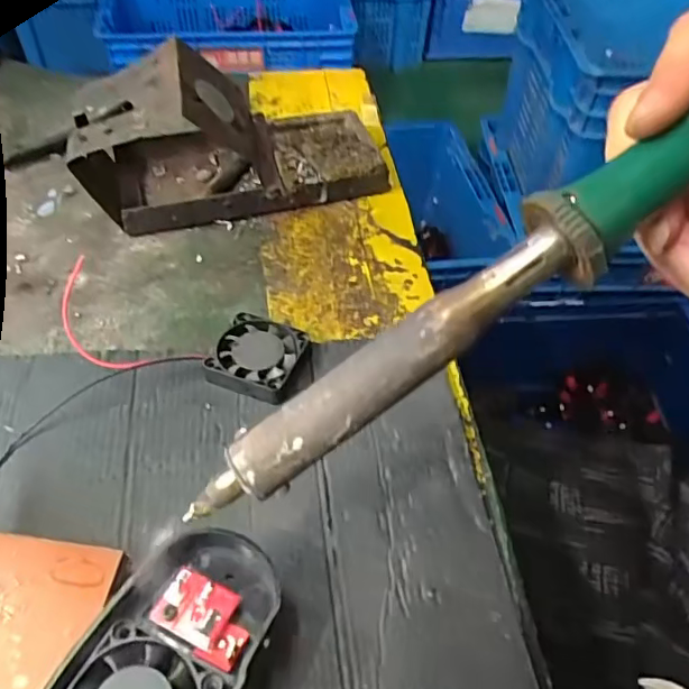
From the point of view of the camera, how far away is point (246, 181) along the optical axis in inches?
15.68

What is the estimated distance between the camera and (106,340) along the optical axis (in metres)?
0.321

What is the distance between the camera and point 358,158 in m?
0.389

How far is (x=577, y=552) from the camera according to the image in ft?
1.288

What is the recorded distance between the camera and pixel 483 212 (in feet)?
3.511

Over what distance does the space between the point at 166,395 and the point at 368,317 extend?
0.110 m

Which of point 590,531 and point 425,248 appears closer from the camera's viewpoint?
point 590,531

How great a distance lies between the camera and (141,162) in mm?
406

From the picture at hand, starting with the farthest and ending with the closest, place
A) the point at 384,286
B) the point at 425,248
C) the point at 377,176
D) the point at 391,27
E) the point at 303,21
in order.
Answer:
the point at 391,27, the point at 303,21, the point at 425,248, the point at 377,176, the point at 384,286

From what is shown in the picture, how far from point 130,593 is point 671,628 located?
0.936ft

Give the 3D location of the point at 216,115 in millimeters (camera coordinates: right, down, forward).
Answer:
(-68, -122, 339)

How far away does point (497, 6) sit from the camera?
1825mm

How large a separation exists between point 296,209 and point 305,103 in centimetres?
12.8

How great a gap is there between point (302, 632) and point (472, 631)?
0.206ft

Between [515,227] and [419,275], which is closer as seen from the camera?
[419,275]

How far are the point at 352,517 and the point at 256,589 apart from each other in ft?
0.183

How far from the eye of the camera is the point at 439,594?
24.2 cm

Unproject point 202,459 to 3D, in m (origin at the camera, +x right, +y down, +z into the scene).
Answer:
(-0.061, 0.049, 0.274)

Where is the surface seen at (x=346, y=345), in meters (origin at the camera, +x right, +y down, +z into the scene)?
(0.001, 0.000, 0.320)

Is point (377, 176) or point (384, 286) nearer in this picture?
point (384, 286)

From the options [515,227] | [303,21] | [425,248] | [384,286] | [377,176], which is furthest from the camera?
[303,21]

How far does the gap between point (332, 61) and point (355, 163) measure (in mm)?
1249

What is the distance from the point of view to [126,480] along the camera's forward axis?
0.268 metres
